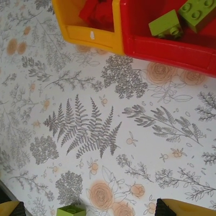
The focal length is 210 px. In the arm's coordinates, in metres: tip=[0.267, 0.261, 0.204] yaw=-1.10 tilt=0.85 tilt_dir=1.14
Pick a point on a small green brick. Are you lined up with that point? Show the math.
Small green brick: pixel (71, 215)
Going straight down, the gripper lands at: (182, 184)
Offset right in the picture ≈ -0.143 m
Offset up in the picture ≈ -0.044 m
Picture right, in the arm's axes = (cos(yaw), sin(yaw)) = (cos(-1.10), sin(-1.10)) = (0.454, -0.891)
Picture up, in the arm's axes = (-sin(yaw), cos(yaw)) = (0.891, 0.454)
Move = offset right × picture right + offset up × picture up = -0.143 × (0.454, -0.891) + (-0.044) × (0.891, 0.454) = (-0.104, 0.107) m
Goal = tip + move = (0.267, 0.261) + (-0.104, 0.107) = (0.163, 0.368) m
Length of the move = √((-0.104)² + 0.107²) = 0.149 m
Lined up (within 0.02 m)? 0.149 ≥ 0.02, so no
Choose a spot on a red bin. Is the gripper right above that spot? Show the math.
Red bin: pixel (173, 51)
Going straight down, the gripper lands at: (182, 184)
Offset right in the picture ≈ 0.014 m, ignoring height (the point only appears left of the landing spot because of the viewpoint)
Offset up in the picture ≈ 0.143 m
Picture right, in the arm's axes = (cos(yaw), sin(yaw)) = (cos(-1.10), sin(-1.10)) = (0.454, -0.891)
Picture up, in the arm's axes = (-sin(yaw), cos(yaw)) = (0.891, 0.454)
Move = offset right × picture right + offset up × picture up = 0.014 × (0.454, -0.891) + 0.143 × (0.891, 0.454) = (0.134, 0.052) m
Goal = tip + move = (0.267, 0.261) + (0.134, 0.052) = (0.401, 0.313) m
Length of the move = √(0.134² + 0.052²) = 0.144 m
Lined up (within 0.02 m)? 0.144 ≥ 0.02, so no
